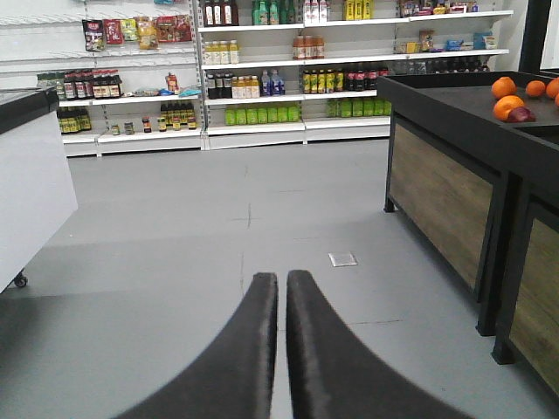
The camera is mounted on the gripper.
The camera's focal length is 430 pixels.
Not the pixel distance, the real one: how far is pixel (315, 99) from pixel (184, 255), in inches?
That's roughly 99.0 inches.
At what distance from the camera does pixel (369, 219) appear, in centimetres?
241.3 centimetres or so.
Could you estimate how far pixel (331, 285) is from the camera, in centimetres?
Looks like 182.2 centimetres.
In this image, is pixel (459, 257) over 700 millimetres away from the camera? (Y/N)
Y
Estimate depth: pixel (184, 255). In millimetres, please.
Somewhere near 2123 millimetres.
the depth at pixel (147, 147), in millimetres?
Estimated at 3893 millimetres.
